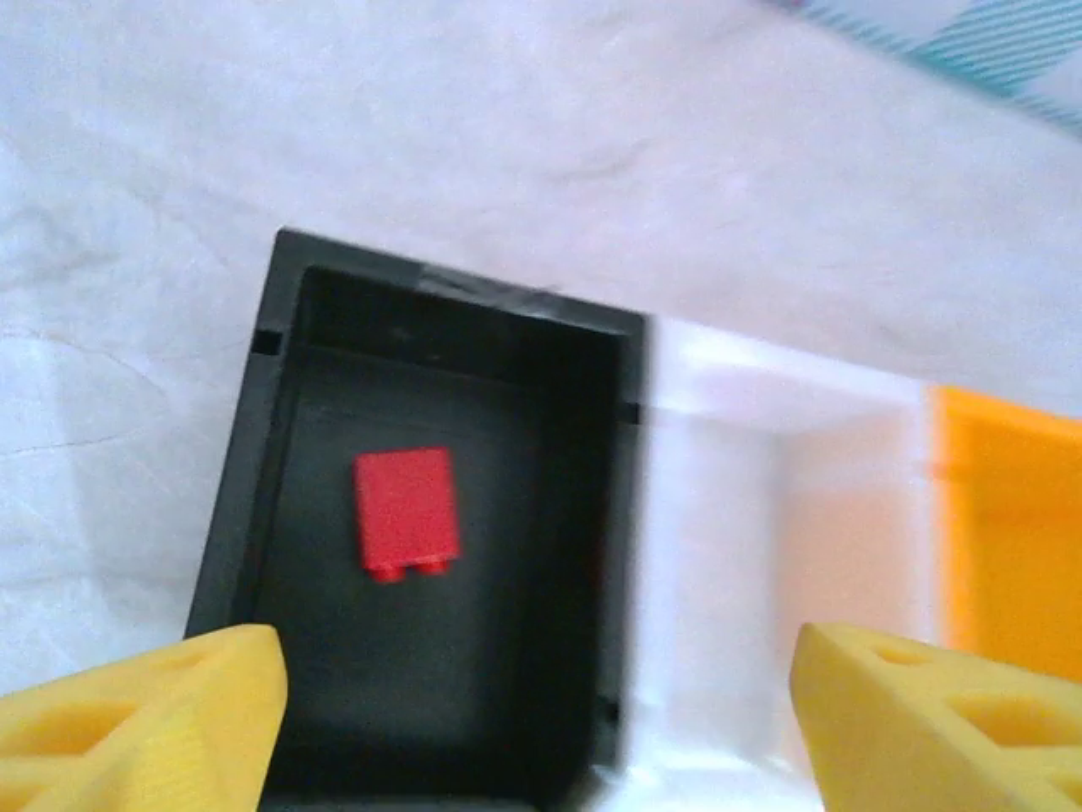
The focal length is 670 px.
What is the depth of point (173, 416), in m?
0.24
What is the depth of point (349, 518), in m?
0.25
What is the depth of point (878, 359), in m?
0.35
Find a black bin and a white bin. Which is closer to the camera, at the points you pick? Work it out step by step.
Black bin: at (508, 660), depth ≈ 25.7 cm
White bin: at (744, 559), depth ≈ 30.0 cm
Comparison: 25.7 < 30.0
Answer: black bin
